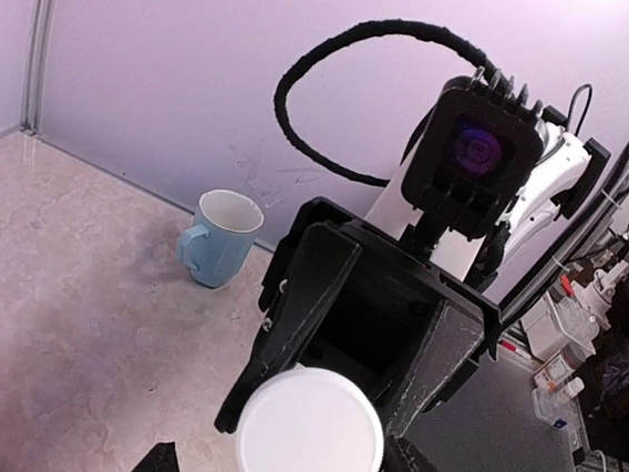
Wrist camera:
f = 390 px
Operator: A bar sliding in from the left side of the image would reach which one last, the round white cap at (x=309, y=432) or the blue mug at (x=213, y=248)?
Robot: the round white cap
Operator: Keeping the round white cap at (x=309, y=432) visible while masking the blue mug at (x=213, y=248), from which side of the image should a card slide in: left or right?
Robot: left
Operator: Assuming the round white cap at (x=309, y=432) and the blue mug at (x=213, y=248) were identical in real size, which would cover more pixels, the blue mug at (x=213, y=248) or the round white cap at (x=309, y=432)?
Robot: the round white cap
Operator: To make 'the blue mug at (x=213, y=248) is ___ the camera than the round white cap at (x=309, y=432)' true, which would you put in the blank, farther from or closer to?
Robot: farther from
